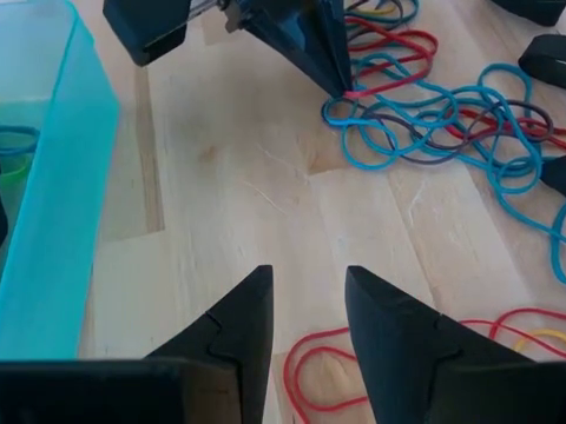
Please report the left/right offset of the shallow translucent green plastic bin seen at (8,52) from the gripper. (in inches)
left: 7 inches
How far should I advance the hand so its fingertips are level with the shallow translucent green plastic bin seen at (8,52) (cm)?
15 centimetres
